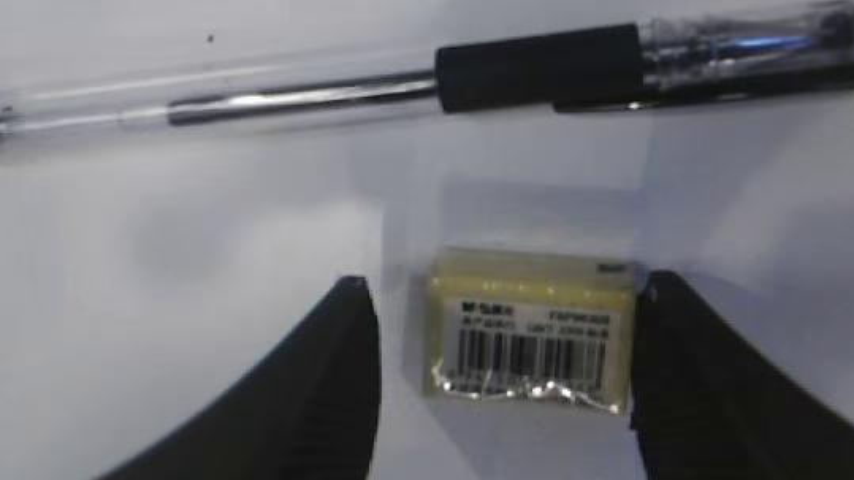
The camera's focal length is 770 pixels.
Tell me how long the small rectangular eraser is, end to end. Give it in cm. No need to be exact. 3 cm
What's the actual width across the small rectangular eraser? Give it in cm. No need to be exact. 2 cm
